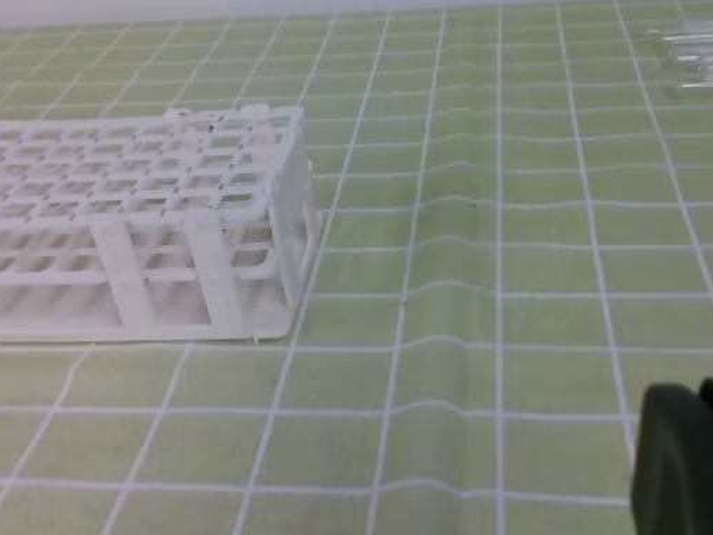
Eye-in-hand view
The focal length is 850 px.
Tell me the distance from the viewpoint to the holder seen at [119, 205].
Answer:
approximately 0.370 metres
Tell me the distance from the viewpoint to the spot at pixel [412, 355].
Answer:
approximately 0.366 metres
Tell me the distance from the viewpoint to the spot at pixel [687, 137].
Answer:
approximately 0.505 metres
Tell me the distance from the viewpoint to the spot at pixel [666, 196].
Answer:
approximately 0.454 metres
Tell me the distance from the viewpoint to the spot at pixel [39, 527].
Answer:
approximately 0.307 metres
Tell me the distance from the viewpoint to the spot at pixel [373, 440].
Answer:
approximately 0.326 metres
